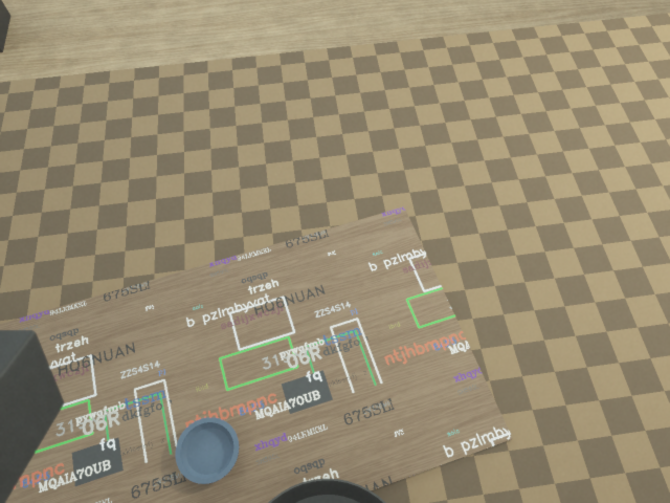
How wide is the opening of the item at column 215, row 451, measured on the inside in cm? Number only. 4.2
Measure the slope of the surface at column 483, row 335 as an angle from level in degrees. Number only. 0
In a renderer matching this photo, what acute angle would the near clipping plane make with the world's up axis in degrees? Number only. 61
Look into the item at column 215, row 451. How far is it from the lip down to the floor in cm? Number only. 0.6
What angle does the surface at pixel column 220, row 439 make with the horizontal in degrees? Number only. 0
